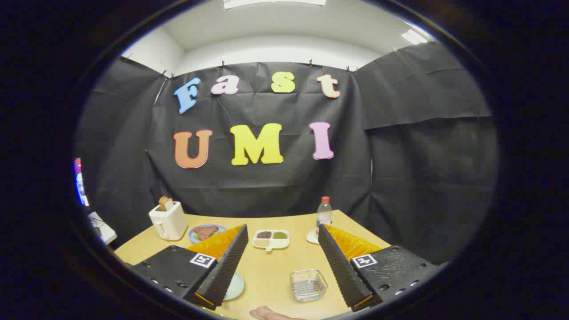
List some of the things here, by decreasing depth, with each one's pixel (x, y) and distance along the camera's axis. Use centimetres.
colorful foam letter: [327, 82]; 102.0 cm
colorful foam letter: [322, 151]; 99.1 cm
colorful foam letter: [282, 82]; 98.3 cm
colorful foam letter: [267, 141]; 95.4 cm
colorful foam letter: [227, 85]; 91.0 cm
colorful foam letter: [184, 94]; 82.7 cm
colorful foam letter: [181, 158]; 82.1 cm
white plate: [311, 237]; 54.0 cm
plastic bottle: [324, 211]; 50.9 cm
brown meat: [203, 233]; 49.4 cm
white divided tray: [270, 244]; 49.1 cm

